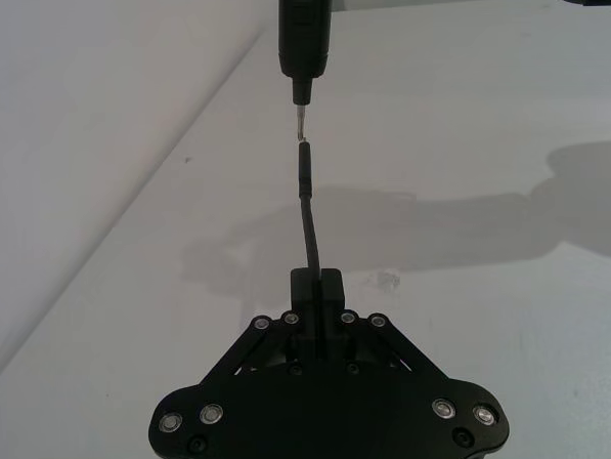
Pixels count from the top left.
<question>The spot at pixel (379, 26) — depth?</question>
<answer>0.684 m from the camera.</answer>
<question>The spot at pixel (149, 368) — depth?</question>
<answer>0.308 m from the camera.</answer>
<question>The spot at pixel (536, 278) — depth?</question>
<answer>0.305 m from the camera.</answer>
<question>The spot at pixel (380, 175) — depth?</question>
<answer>0.407 m from the camera.</answer>
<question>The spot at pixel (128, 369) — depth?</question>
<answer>0.311 m from the camera.</answer>
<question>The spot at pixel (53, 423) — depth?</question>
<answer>0.295 m from the camera.</answer>
